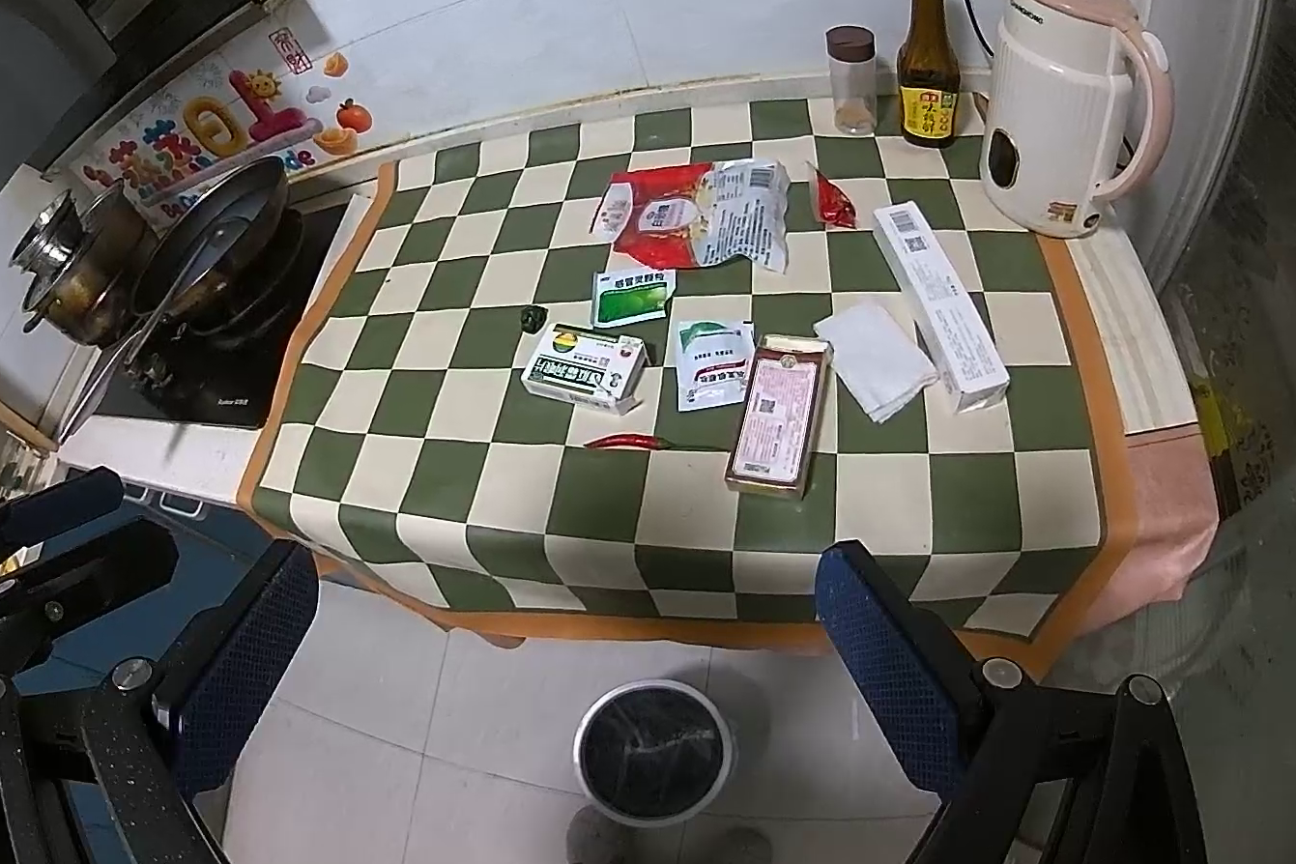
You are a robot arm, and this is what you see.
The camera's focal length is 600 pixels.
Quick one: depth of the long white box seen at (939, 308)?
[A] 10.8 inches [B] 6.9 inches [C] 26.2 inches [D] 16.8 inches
[D] 16.8 inches
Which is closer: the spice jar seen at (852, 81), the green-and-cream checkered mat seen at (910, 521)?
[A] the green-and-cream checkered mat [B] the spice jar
[A] the green-and-cream checkered mat
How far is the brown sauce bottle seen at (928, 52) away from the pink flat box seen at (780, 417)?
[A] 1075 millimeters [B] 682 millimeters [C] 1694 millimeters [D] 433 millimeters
[D] 433 millimeters
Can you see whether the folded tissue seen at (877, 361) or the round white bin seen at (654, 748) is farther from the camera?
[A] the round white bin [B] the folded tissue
[A] the round white bin
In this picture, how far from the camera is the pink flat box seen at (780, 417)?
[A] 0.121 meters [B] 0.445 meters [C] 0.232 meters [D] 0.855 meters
[B] 0.445 meters
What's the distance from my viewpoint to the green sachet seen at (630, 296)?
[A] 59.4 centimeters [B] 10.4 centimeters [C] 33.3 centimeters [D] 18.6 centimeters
[A] 59.4 centimeters
